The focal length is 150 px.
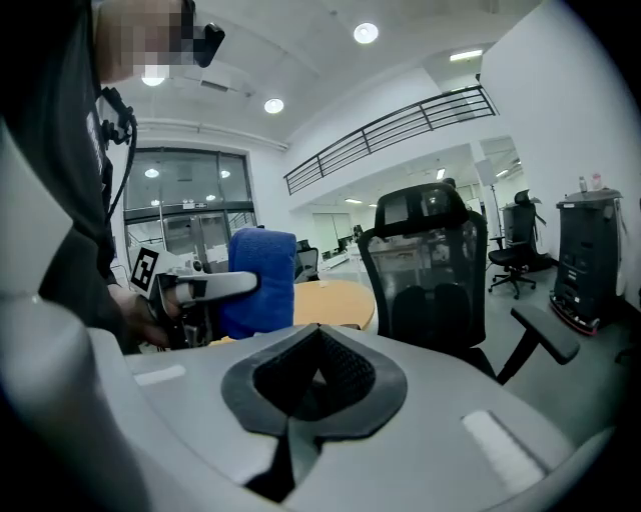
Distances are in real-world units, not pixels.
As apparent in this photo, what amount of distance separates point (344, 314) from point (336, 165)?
4.248 meters

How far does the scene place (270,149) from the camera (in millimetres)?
4828

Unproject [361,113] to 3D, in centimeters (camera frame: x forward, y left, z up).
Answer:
(311.4, -107.1, 361.4)

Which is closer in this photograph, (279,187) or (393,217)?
(393,217)

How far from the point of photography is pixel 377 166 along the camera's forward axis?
319.1cm

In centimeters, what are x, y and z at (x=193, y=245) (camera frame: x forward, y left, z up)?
(317.2, 320.6, 11.2)

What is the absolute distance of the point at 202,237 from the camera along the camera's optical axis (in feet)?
11.028

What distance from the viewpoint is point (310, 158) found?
4291 mm

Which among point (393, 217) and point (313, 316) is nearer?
point (393, 217)

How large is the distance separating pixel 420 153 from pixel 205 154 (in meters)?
5.726

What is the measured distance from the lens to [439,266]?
48.6 cm

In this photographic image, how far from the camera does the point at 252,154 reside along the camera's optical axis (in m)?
4.299

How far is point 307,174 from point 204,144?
3277mm

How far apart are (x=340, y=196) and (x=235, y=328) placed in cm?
508.0

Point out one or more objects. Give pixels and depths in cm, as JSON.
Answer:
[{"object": "cloth", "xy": [274, 270], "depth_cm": 18.0}]

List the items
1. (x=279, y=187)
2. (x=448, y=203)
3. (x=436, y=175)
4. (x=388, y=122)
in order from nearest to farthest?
(x=448, y=203)
(x=388, y=122)
(x=436, y=175)
(x=279, y=187)

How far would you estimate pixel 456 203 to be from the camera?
408 mm

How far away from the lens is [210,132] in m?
3.048
